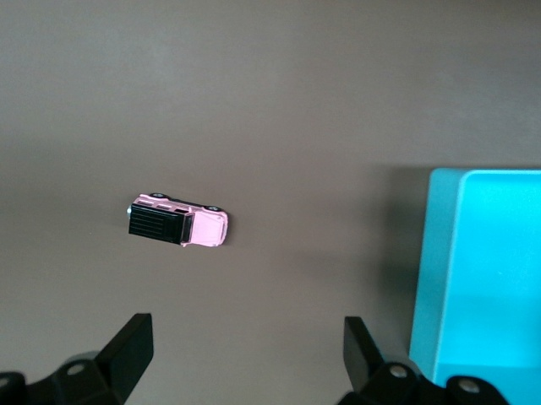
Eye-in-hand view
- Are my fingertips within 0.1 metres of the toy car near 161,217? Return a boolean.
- False
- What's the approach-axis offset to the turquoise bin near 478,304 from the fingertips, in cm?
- Approximately 29 centimetres
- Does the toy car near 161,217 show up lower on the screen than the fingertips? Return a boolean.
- False
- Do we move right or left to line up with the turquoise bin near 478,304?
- Right
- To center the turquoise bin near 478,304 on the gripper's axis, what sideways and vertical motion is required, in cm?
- Right 31 centimetres, down 12 centimetres
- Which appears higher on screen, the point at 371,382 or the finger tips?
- The finger tips
